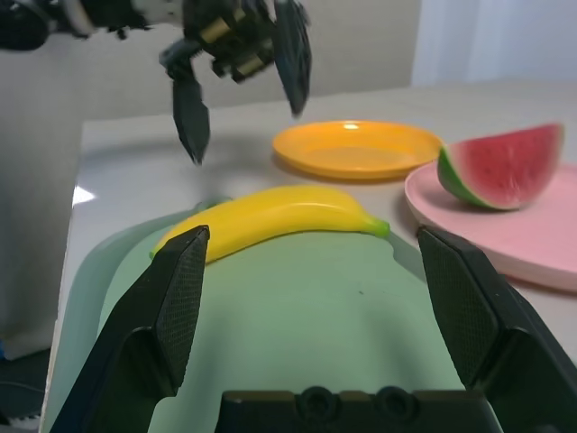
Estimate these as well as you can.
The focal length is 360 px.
Pixel (59,132) is how far from the camera? Measure in cm. Roughly is fine.
Answer: 77
40 cm: is pixel (289,327) farther than that from the camera?
Answer: no
Pixel (249,179) is less than 74 cm from camera, true?
Answer: yes
Checking: how far is pixel (141,77) from my camera right now? Measure in cm. Roughly is fine.
Answer: 77
